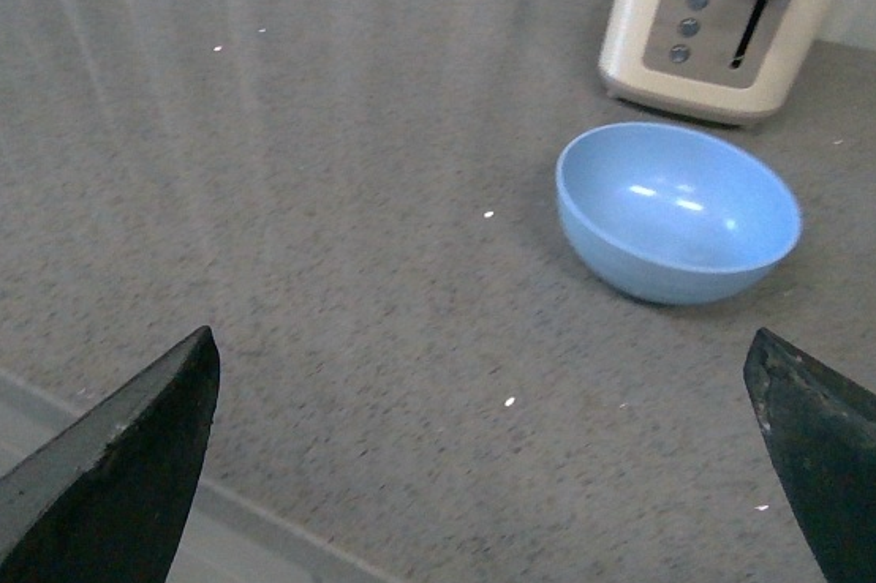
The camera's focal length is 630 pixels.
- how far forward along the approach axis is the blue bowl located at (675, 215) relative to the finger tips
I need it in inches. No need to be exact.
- Approximately 11 in.
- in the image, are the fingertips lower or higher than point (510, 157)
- Lower.
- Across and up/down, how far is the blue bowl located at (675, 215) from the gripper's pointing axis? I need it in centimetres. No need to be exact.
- 16 cm right, then 13 cm down.
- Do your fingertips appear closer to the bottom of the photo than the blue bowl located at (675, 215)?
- Yes.
